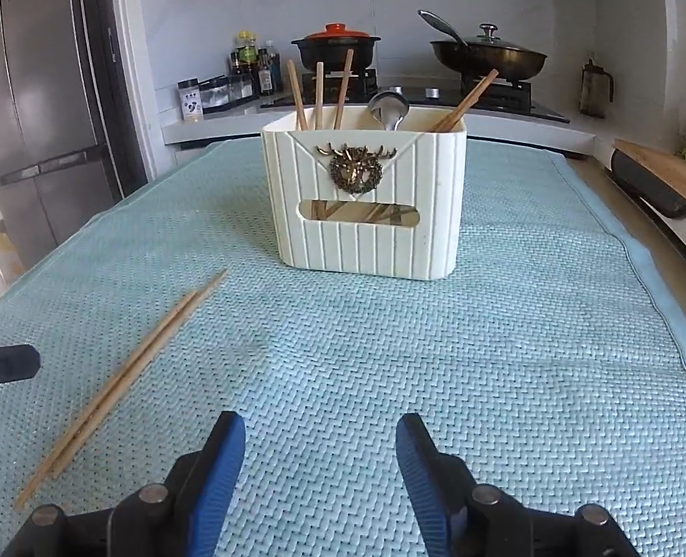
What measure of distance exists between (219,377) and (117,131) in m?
0.893

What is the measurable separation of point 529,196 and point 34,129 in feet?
4.441

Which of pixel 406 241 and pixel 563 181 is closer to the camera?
pixel 406 241

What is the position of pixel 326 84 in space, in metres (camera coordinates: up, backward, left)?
(0.540, -0.967, 0.037)

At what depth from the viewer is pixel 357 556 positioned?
137 mm

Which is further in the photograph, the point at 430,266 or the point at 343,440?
the point at 430,266

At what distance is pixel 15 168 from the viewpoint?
3.229 feet

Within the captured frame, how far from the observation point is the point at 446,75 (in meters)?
1.148

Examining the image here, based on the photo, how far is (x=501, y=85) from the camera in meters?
0.844

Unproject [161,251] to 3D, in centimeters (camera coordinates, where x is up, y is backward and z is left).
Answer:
(3.4, -39.4, 20.0)

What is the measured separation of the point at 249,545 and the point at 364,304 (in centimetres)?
19.0

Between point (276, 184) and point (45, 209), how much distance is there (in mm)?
1264

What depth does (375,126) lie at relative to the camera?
36.0cm

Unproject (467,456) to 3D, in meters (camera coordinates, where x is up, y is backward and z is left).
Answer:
(-0.092, -0.179, -0.067)

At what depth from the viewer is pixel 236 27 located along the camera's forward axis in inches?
44.31

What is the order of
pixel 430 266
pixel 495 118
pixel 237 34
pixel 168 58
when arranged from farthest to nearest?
pixel 237 34
pixel 168 58
pixel 495 118
pixel 430 266

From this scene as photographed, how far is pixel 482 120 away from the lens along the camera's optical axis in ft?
2.301

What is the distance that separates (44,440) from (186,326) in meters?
0.143

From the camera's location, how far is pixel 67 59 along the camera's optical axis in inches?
28.40

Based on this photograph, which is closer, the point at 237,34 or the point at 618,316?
the point at 618,316

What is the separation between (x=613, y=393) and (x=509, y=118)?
0.662 meters

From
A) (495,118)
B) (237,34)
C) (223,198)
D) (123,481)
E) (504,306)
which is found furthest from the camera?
(237,34)

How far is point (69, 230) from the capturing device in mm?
1069
